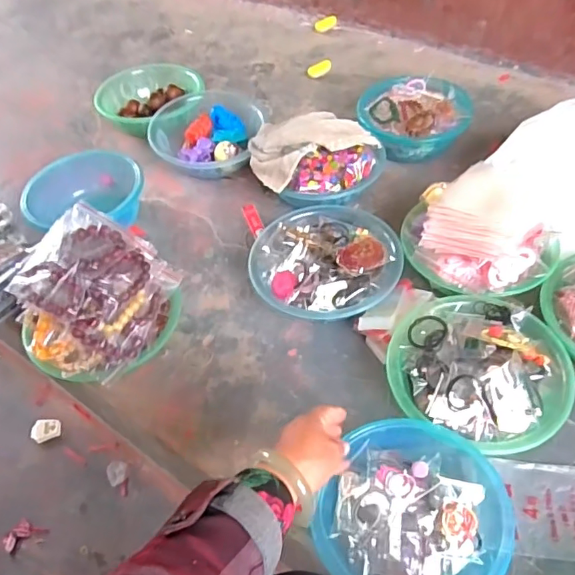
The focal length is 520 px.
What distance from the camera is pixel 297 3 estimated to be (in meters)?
1.574

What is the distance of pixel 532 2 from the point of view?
1.219m

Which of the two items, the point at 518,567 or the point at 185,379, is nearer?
the point at 518,567

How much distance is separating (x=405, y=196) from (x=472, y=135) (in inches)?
9.34

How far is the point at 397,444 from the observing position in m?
0.632

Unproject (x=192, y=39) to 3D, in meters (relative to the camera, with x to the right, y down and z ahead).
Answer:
(-0.261, -0.671, 1.533)

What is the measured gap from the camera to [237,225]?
38.82 inches

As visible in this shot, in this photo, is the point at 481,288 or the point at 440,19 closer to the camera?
the point at 481,288

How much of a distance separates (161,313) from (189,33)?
1.085 meters

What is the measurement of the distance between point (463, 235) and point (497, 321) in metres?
0.136

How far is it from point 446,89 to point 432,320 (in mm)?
599

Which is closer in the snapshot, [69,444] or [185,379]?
[185,379]

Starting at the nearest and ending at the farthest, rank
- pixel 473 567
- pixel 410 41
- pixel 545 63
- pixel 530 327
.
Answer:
pixel 473 567 < pixel 530 327 < pixel 545 63 < pixel 410 41

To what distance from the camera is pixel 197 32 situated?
156.9cm

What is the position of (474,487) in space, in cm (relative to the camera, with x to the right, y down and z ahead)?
(22.6, 24.2, 59.1)

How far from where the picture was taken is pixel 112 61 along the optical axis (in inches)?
57.80

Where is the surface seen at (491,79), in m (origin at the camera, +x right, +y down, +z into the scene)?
(0.487, -0.484, 1.304)

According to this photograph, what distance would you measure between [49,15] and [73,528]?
1.486 metres

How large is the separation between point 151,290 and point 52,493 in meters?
0.422

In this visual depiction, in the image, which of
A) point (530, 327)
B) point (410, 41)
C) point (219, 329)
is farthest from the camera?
point (410, 41)

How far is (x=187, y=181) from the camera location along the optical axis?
1083 millimetres

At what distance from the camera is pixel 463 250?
2.520 feet

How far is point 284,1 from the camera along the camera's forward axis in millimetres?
1597
